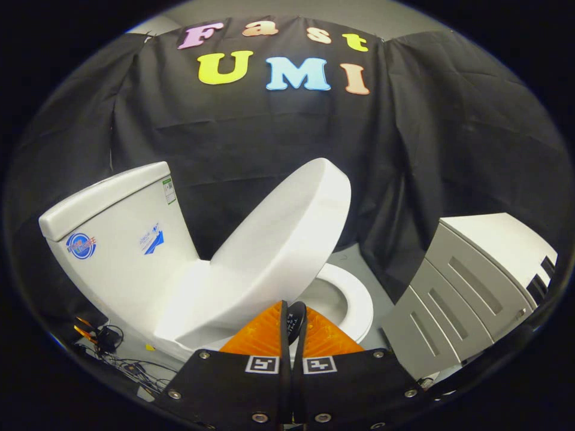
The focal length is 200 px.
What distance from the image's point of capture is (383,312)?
2.243 ft

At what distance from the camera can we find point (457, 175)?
2.145 feet

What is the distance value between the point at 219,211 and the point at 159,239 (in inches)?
26.07

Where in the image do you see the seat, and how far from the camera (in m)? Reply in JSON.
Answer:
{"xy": [356, 306], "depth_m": 0.346}

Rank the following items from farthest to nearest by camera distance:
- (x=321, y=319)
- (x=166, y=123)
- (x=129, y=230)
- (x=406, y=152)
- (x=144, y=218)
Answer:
1. (x=406, y=152)
2. (x=166, y=123)
3. (x=144, y=218)
4. (x=129, y=230)
5. (x=321, y=319)

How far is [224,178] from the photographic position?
964 millimetres

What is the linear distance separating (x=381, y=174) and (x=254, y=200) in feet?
2.460

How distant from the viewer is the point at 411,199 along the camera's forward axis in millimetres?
925

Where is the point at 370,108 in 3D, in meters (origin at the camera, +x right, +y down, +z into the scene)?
(0.490, -0.752, 0.946)

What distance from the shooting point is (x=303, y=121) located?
94.2 cm

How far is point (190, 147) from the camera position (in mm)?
871

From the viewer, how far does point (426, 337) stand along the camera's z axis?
0.342 metres

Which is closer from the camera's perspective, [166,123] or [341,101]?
[166,123]

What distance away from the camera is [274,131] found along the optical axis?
0.937m

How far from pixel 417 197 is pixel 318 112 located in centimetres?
74.7

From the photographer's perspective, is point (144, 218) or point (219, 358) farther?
point (144, 218)

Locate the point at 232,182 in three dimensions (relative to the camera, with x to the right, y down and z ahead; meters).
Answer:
(-0.287, -0.195, 0.978)

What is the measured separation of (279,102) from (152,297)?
108.8 cm
